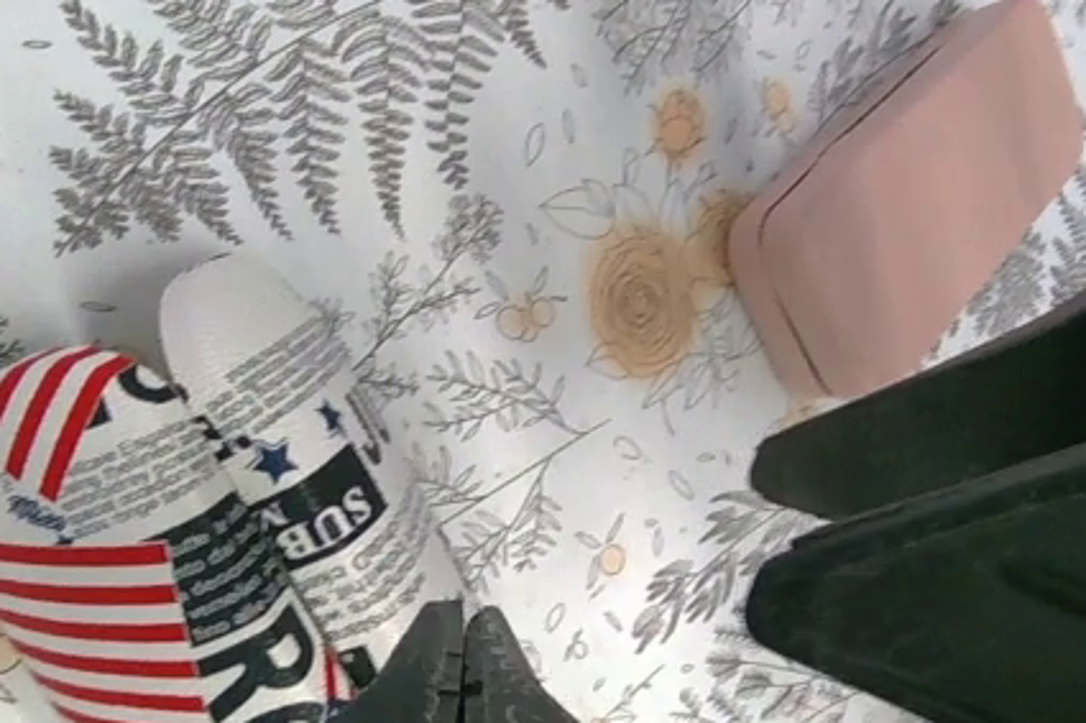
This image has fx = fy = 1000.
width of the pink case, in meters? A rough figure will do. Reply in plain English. About 0.08 metres.
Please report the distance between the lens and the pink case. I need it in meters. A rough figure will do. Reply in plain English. The depth is 0.32 metres.
